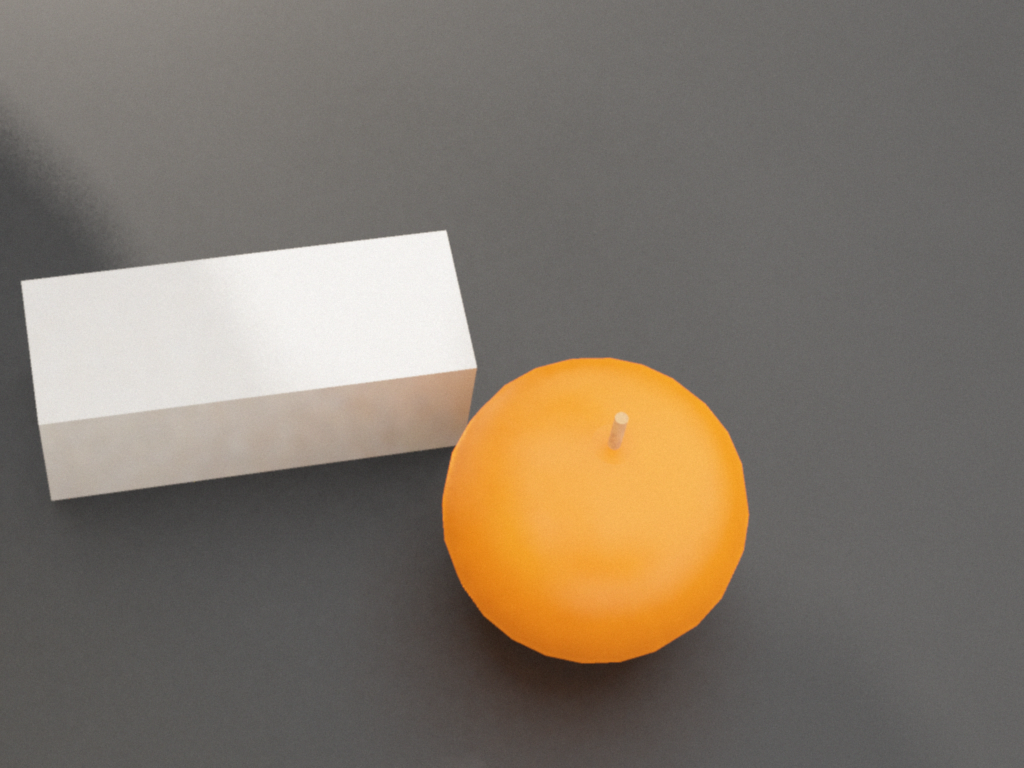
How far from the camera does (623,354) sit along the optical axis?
0.506 m

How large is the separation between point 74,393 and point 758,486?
0.146 meters

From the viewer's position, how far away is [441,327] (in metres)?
0.466

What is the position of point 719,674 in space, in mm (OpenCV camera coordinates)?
(42, 59, 471)

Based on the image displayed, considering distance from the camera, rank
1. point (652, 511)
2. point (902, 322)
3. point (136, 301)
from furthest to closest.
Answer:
1. point (902, 322)
2. point (136, 301)
3. point (652, 511)

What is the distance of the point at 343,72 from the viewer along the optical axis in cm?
53.5

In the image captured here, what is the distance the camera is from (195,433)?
46.2 centimetres

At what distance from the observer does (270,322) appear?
463mm

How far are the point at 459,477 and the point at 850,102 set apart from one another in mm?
161

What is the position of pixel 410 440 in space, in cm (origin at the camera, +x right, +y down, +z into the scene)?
(-2.1, 1.2, 48.4)

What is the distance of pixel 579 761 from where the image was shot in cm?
45.8

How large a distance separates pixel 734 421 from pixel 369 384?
0.286ft

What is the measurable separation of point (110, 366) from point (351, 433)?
53mm

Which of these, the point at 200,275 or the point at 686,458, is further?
the point at 200,275

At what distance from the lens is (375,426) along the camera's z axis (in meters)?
0.475

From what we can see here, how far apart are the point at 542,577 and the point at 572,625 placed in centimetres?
1.2

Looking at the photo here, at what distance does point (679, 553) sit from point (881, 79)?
0.168 meters

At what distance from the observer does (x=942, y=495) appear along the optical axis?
1.628 feet

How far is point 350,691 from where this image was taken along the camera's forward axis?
46.1cm

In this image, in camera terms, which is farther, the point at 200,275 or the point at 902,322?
the point at 902,322

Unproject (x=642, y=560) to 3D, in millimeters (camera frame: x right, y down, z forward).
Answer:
(24, 33, 428)

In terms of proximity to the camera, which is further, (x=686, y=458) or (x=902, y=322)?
(x=902, y=322)

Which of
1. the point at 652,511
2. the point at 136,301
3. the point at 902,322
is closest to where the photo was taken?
the point at 652,511
